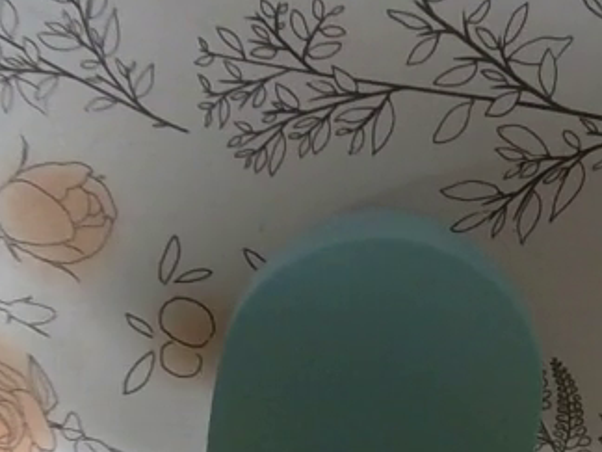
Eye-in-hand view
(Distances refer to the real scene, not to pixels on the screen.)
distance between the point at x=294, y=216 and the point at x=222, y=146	1.5cm
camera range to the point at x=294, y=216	10.7cm
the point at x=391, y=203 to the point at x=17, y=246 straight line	5.8cm
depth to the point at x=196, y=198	10.8cm
